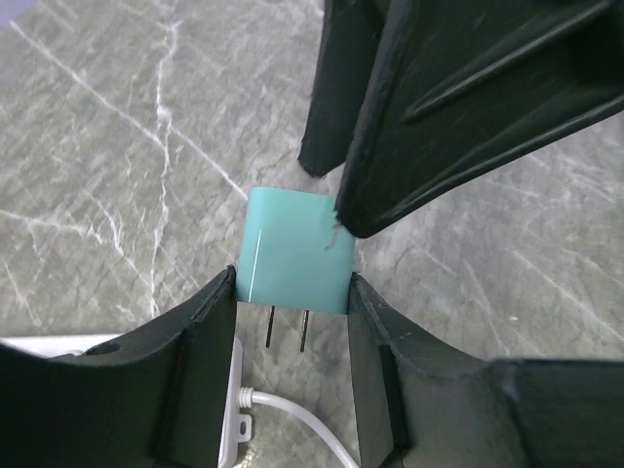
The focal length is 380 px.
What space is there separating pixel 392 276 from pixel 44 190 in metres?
0.313

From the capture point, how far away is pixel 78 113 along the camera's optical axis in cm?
38.3

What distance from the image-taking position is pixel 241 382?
0.256 metres

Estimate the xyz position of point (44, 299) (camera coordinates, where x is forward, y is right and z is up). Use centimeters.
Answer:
(28.9, -20.4, -4.8)

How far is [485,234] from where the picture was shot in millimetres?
302

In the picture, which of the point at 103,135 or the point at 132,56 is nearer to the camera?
the point at 103,135

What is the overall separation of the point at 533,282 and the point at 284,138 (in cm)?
24.0

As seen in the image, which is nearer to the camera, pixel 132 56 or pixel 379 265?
pixel 379 265

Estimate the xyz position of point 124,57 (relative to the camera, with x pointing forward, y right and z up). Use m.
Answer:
(0.423, -0.209, 0.201)

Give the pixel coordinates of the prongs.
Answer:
(270, 325)

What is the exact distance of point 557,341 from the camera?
0.857 ft

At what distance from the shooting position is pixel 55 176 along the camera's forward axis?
0.345 meters

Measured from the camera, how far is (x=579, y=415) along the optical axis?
0.030m

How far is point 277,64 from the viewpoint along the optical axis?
0.407 meters

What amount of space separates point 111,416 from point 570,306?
0.308 meters

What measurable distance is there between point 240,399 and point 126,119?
0.967 ft

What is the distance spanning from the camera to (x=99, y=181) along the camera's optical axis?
0.341m

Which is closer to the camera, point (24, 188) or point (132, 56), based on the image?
point (24, 188)
